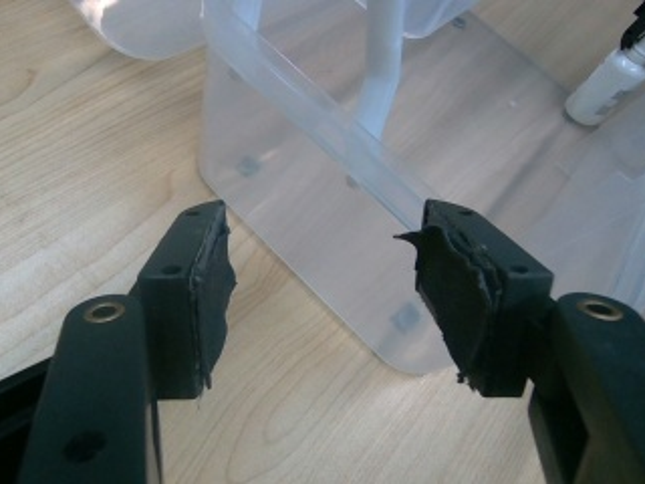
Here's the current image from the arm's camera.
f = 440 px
(1) Tell me the distance from the viewpoint to the box wall at pixel (321, 182). No need to be exact. Tell me briefly.
Solution: About 19 cm from the camera.
(2) Find the distance between the surface at (486, 450) and the box wall at pixel (321, 182). No need to be exact. Tell me briefly.
Solution: About 15 cm.
(3) how much further back is the bottle at pixel (609, 85) compared to the surface at (174, 196)
No need to be exact. Tell me briefly.
Solution: Estimated 11 cm.
(4) Measure the straight-line distance from the surface at (11, 392) to the bottle at pixel (609, 85). No need to be exact. Tell me briefly.
Solution: About 39 cm apart.
(5) When you look at this photo, can you tell me which of the two, the surface at (196, 168) or the surface at (349, 426), is positioned farther away from the camera that took it? Answer in a sentence.
Solution: The surface at (196, 168) is the more distant one.
(6) Quick one: depth of the surface at (252, 184)? No need to be exact. Answer in a sentence.
Solution: I'd say 22 cm.
(7) Given 3 cm, is the surface at (11, 392) nearer the camera than that?
Solution: no
